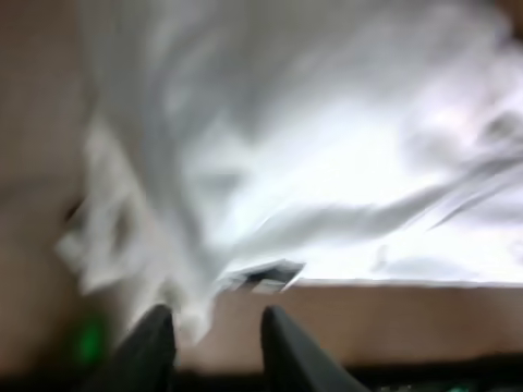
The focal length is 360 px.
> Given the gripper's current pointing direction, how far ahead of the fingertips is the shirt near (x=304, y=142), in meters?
0.112 m
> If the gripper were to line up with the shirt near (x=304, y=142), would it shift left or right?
right
